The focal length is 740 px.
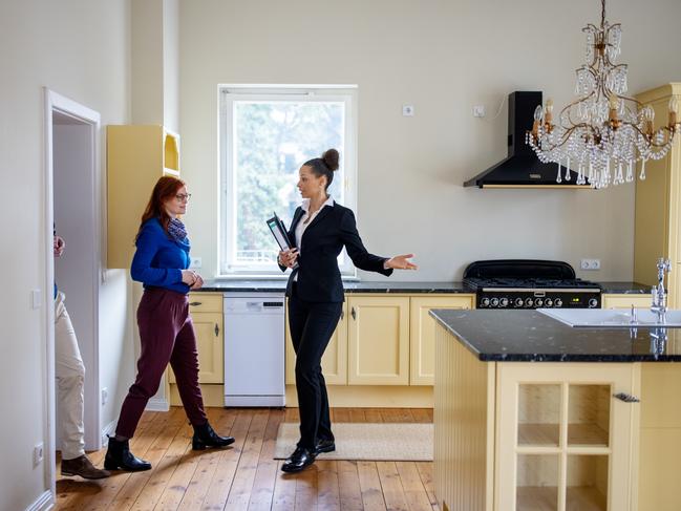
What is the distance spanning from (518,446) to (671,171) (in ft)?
11.0

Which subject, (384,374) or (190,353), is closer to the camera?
(190,353)

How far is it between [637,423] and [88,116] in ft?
10.1

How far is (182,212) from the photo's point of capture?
3.87 metres

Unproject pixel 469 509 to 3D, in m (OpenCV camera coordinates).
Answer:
(0.47, 0.93, 2.69)

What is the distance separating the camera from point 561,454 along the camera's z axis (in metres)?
2.40

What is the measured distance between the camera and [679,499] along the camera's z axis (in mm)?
2569

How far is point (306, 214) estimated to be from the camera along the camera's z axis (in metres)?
3.98

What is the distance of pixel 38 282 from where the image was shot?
3.22 metres

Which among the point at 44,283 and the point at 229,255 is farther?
the point at 229,255

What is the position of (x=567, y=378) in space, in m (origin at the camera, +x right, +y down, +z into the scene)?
(0.75, 0.40, 2.42)

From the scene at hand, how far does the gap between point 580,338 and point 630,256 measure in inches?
124

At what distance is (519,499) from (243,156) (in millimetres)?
3722

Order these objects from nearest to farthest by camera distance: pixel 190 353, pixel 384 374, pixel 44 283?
pixel 44 283, pixel 190 353, pixel 384 374

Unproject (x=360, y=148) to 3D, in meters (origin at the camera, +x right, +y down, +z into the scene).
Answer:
(0.15, -0.79, 5.43)

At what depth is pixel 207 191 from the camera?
214 inches

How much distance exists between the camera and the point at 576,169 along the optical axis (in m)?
5.46

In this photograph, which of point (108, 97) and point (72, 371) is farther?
point (108, 97)

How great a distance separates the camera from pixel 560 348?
2476 mm

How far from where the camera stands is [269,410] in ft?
16.4

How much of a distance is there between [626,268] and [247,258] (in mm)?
2872

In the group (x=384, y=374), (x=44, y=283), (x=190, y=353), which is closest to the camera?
(x=44, y=283)

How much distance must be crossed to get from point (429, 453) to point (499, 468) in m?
1.78
